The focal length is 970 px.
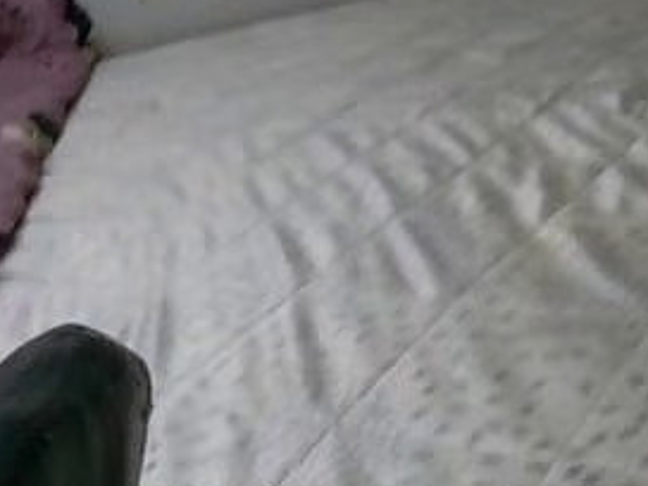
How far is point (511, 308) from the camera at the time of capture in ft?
1.47

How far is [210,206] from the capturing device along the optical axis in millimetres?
697

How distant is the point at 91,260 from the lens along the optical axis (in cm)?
64.9

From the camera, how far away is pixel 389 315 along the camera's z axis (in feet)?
1.54

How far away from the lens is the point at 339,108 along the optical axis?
2.863 ft

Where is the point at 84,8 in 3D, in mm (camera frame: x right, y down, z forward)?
(-331, -323, 1423)

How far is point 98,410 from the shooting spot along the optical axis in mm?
86

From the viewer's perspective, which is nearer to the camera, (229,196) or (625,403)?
(625,403)

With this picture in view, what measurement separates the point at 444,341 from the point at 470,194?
0.19 metres

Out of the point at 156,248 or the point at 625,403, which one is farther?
the point at 156,248

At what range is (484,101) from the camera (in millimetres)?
793

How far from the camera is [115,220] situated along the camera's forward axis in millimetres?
717

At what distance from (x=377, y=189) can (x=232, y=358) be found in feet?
0.71

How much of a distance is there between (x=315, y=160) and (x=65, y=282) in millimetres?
212

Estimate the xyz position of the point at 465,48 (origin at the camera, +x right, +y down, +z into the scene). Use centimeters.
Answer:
(14.4, -19.3, 99.2)

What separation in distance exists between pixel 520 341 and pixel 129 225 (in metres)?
0.36

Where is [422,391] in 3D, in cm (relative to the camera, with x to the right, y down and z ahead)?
(4.1, 6.2, 39.8)

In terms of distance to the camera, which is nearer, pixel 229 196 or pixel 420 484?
pixel 420 484

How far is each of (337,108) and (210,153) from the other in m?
0.12

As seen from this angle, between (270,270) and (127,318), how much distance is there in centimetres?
8.4

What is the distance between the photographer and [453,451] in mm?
353
